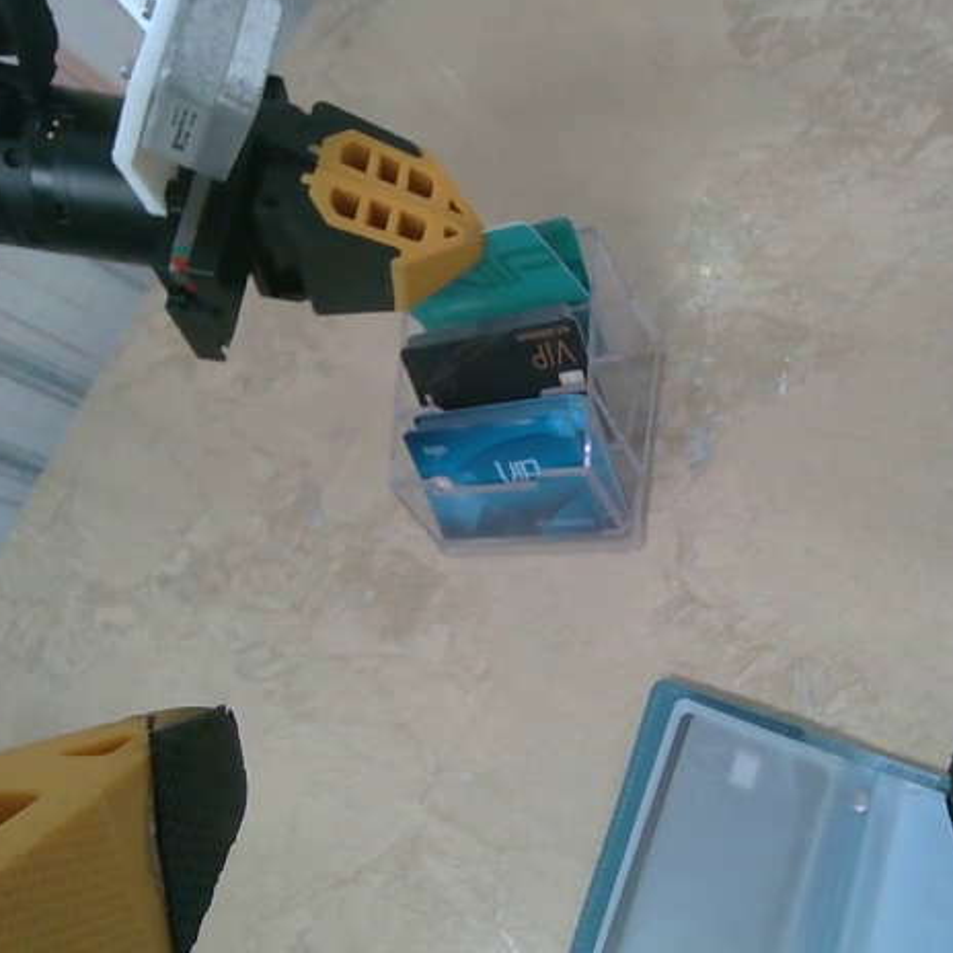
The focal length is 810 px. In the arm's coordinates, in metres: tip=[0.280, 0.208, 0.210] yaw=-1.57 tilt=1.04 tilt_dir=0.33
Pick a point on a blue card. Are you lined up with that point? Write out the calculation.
Blue card: at (506, 448)
Where the gripper would land if it went straight down: (900, 831)
Gap right in the picture ≈ -0.127 m
Gap up in the picture ≈ 0.145 m
Picture right, in the arm's axes = (cos(yaw), sin(yaw)) = (cos(-1.57), sin(-1.57)) = (0.001, -1.000)
Picture up, in the arm's axes = (-sin(yaw), cos(yaw)) = (1.000, 0.001)
Move = gap right · picture right + gap up · picture up = -0.127 · (0.001, -1.000) + 0.145 · (1.000, 0.001) = (0.145, 0.127) m
New position = tip + move = (0.280, 0.208) + (0.145, 0.127) = (0.425, 0.335) m
Distance to move = √(0.145² + 0.127²) = 0.193 m
Lined up (within 0.02 m)? 0.193 ≥ 0.02, so no
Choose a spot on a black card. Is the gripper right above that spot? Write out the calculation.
Black card: at (512, 358)
Where the gripper would land if it went straight down: (900, 831)
Gap right in the picture ≈ -0.117 m
Gap up in the picture ≈ 0.178 m
Picture right, in the arm's axes = (cos(yaw), sin(yaw)) = (cos(-1.57), sin(-1.57)) = (0.001, -1.000)
Picture up, in the arm's axes = (-sin(yaw), cos(yaw)) = (1.000, 0.001)
Move = gap right · picture right + gap up · picture up = -0.117 · (0.001, -1.000) + 0.178 · (1.000, 0.001) = (0.178, 0.117) m
New position = tip + move = (0.280, 0.208) + (0.178, 0.117) = (0.458, 0.325) m
Distance to move = √(0.178² + 0.117²) = 0.213 m
Lined up (within 0.02 m)? 0.213 ≥ 0.02, so no
